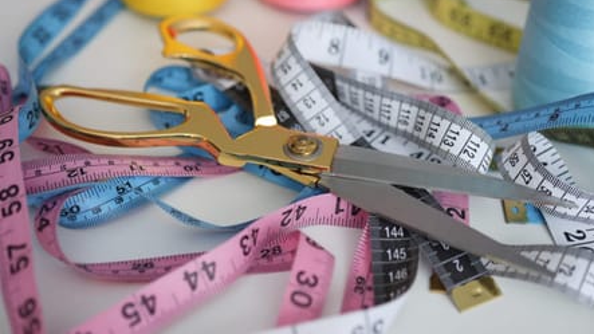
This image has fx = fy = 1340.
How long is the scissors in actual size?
0.230 m

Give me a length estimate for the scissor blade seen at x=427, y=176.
0.101 m

